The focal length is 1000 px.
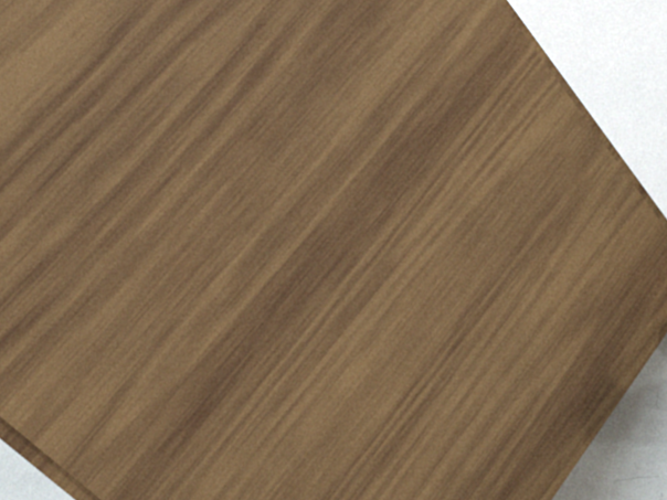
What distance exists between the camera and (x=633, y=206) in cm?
60.5

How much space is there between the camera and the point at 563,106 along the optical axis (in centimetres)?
57.5

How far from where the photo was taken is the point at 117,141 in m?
0.45

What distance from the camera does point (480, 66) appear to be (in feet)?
1.79

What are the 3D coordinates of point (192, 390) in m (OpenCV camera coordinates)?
(-0.067, 0.067, 0.474)

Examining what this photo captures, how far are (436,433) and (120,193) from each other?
0.714 feet

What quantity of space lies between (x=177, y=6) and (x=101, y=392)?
7.14 inches

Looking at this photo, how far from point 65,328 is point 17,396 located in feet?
0.12

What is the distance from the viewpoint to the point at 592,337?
594 millimetres

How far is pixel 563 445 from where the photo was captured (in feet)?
1.93

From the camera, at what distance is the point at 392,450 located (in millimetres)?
530

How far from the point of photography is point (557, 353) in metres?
0.58

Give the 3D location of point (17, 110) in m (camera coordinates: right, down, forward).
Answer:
(-0.137, -0.060, 0.428)

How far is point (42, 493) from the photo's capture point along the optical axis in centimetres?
110.0

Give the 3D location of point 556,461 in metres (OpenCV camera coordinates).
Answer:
(0.130, 0.124, 0.585)
